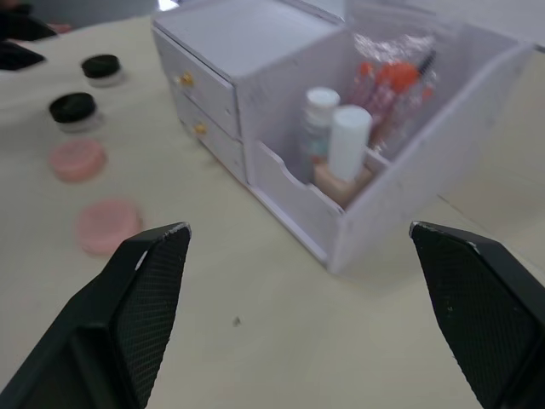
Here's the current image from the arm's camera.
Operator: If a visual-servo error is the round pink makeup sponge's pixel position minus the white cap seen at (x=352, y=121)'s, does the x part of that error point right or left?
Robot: left
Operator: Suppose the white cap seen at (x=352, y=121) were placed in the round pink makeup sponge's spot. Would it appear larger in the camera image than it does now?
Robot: no
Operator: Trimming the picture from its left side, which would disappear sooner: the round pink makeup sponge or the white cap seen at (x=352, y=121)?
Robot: the round pink makeup sponge
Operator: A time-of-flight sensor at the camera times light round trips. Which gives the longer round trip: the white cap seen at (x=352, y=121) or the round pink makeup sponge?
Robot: the round pink makeup sponge
